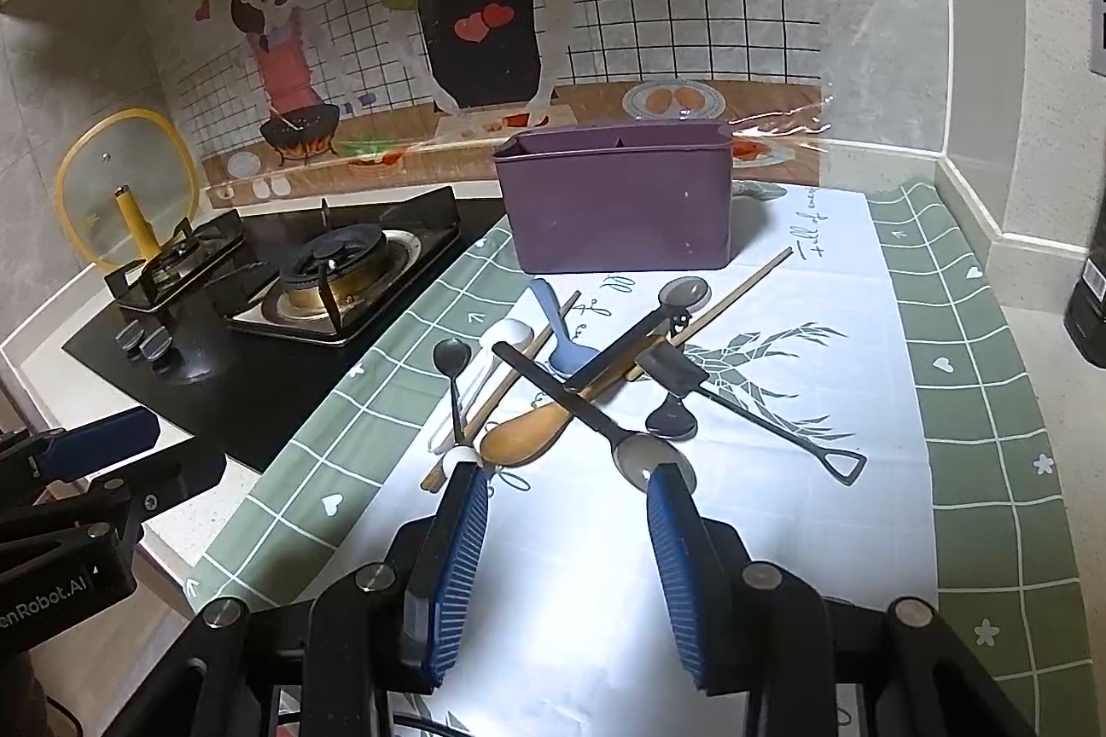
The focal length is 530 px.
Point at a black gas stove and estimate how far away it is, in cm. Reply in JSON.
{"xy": [234, 331], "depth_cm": 46.7}
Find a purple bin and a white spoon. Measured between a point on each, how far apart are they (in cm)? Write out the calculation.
Purple bin: pixel (627, 196), depth ~ 38.9 cm
White spoon: pixel (514, 331), depth ~ 38.8 cm
Gap across the image ~ 13.4 cm
Depth gap = 38.9 - 38.8 = 0.1 cm
Distance = sqrt(gap across the image**2 + depth gap**2) = sqrt(13.4**2 + 0.1**2) = 13.4 cm
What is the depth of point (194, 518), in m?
0.28
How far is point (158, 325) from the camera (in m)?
0.53
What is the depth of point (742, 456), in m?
0.26
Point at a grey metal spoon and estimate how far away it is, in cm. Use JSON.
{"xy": [451, 354], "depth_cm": 37.4}
